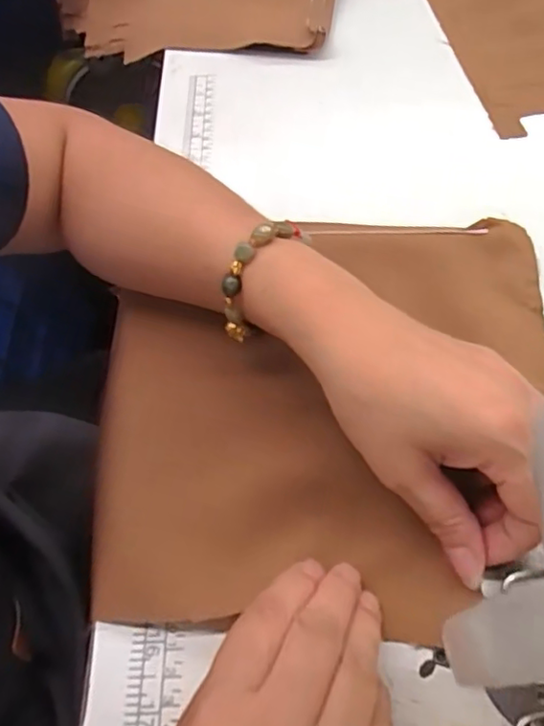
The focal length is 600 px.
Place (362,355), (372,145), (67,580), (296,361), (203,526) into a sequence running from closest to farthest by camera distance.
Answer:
(362,355)
(203,526)
(296,361)
(67,580)
(372,145)

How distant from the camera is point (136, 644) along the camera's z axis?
0.29 metres

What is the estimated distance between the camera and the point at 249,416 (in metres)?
0.33

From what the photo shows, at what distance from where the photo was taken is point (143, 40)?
0.52m

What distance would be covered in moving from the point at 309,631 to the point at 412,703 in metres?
0.07

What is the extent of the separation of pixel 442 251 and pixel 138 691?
27.1 centimetres

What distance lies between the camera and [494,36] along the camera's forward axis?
1.513ft

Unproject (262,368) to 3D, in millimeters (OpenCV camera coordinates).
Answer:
(-5, 1, 338)

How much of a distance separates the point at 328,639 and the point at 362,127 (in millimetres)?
369

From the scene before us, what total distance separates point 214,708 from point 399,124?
1.310 feet

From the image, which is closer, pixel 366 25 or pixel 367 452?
pixel 367 452

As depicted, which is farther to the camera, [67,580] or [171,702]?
[67,580]

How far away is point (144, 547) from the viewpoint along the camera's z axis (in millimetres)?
303

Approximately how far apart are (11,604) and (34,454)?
10.0 cm

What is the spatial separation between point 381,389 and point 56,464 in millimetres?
298

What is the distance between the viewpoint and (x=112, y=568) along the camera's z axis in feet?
1.00

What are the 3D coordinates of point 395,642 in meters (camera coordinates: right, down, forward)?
(0.054, 0.118, 0.279)

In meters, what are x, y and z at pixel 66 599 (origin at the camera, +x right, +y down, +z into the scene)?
(-0.131, 0.147, 0.415)

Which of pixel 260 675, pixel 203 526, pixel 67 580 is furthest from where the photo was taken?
pixel 67 580

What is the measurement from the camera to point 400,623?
0.923 ft

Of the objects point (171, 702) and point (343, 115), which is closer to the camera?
point (171, 702)

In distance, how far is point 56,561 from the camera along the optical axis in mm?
423

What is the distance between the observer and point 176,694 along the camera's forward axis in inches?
11.00
